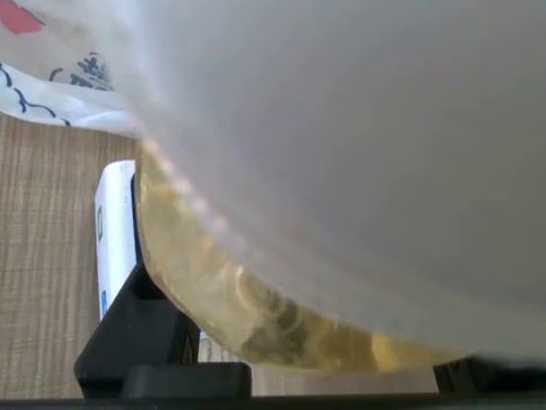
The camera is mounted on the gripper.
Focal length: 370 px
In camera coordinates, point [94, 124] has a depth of 216 mm.
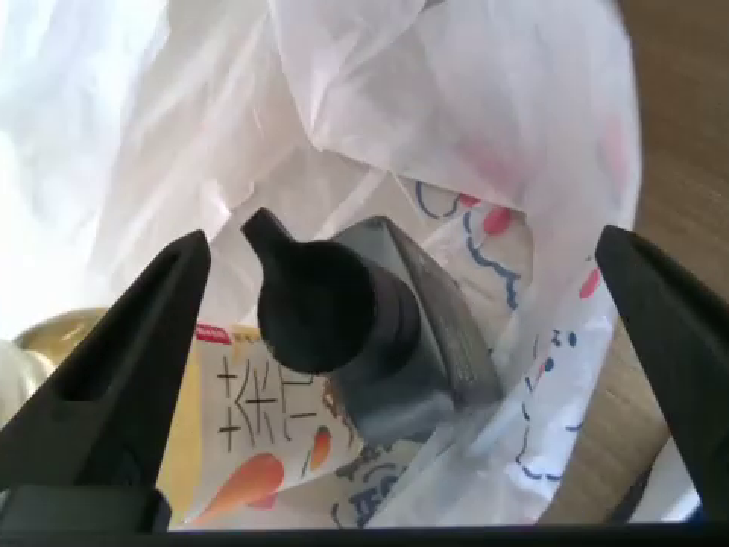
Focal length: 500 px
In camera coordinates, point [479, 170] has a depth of 224 mm.
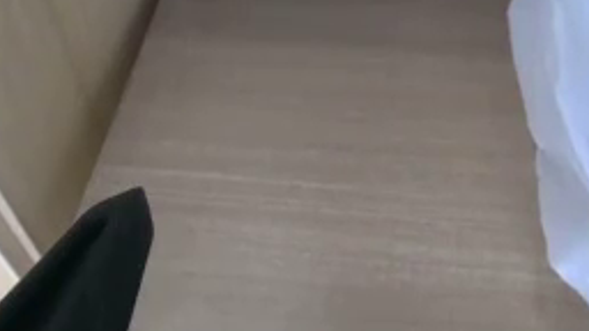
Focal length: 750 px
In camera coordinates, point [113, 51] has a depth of 598 mm.
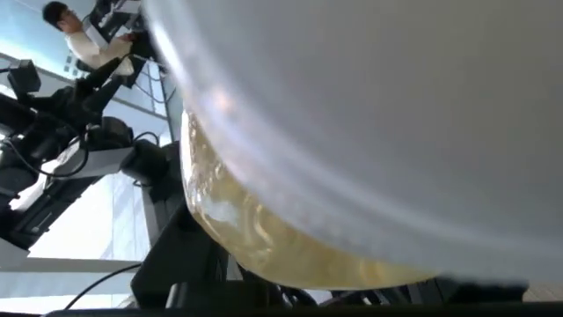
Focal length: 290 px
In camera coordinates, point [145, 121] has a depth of 2832 mm.
